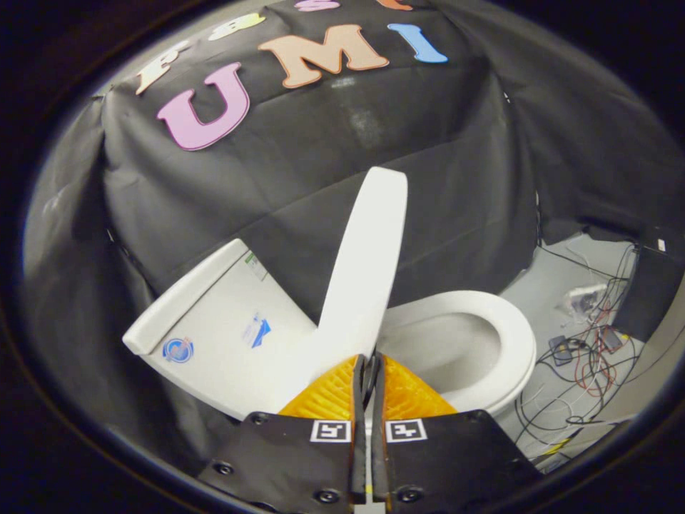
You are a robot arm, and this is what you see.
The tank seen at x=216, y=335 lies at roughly 321 millimetres from the camera.
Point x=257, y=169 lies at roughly 581 millimetres from the camera.
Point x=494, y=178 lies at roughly 695 millimetres from the camera.
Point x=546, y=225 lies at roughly 836 millimetres from the camera.
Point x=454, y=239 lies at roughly 744 millimetres from the camera.
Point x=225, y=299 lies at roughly 376 millimetres from the camera.
